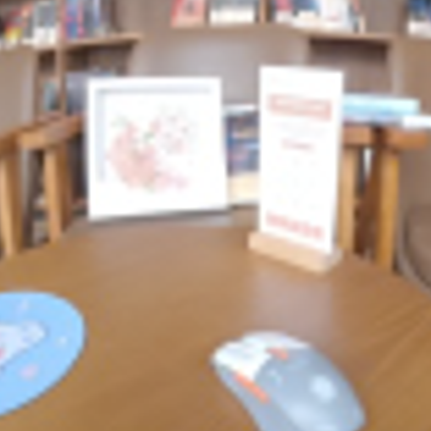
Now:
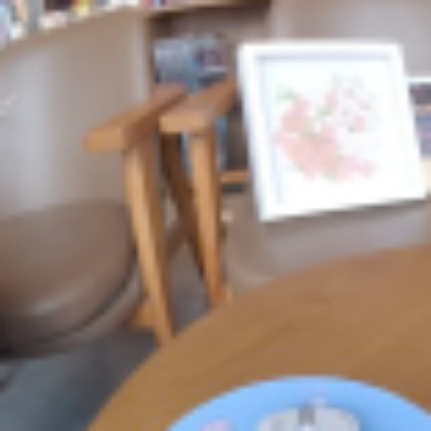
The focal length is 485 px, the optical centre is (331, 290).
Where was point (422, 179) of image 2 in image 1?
[226, 192]
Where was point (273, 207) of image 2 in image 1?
[99, 209]
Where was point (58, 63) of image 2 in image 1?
out of view
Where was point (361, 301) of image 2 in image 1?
[89, 256]
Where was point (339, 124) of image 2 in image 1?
[161, 145]
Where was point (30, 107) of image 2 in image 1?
out of view
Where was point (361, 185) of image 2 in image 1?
[173, 195]
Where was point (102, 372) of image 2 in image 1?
out of view
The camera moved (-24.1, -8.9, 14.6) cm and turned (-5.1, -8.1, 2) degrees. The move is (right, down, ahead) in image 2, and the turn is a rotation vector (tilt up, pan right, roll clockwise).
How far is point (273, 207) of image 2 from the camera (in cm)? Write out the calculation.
In image 1: (99, 209)
Lens distortion: too large to triangulate
Estimated depth ≈ 73.1 cm
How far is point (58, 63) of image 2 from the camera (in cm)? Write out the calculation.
In image 1: out of view, so can't triangulate
Estimated depth ≈ 85.2 cm
